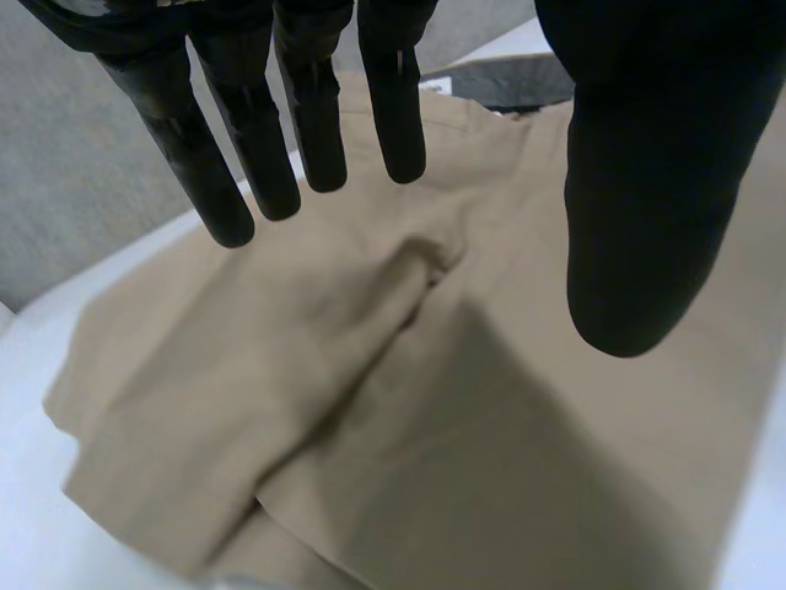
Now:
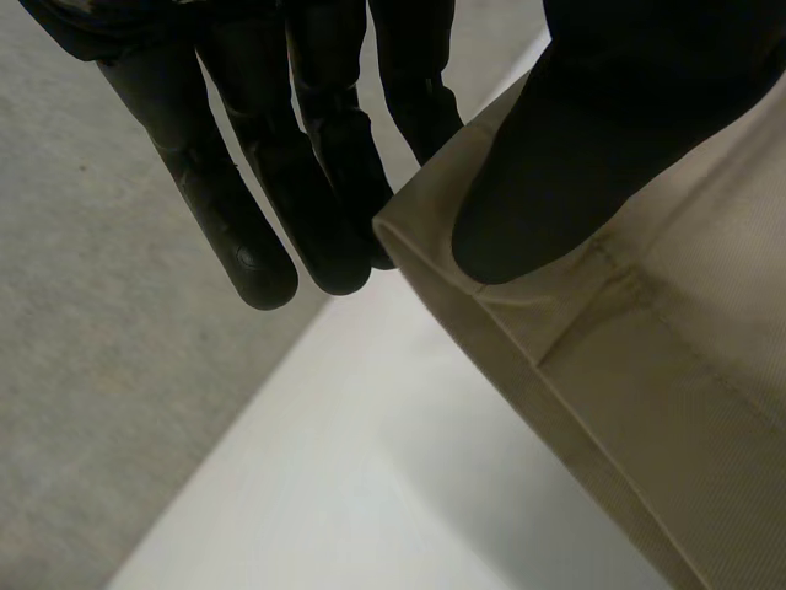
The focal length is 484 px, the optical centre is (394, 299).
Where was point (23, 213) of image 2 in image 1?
out of view
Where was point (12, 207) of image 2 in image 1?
out of view
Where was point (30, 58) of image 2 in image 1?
out of view
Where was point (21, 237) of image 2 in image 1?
out of view
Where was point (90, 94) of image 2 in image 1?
out of view
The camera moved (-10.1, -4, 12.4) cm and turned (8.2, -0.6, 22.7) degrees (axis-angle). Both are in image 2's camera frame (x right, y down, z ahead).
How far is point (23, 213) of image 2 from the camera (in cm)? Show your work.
Match in image 1: out of view, so can't triangulate
Depth ≈ 51.6 cm
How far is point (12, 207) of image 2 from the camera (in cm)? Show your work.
Match in image 1: out of view, so can't triangulate
Depth ≈ 51.1 cm
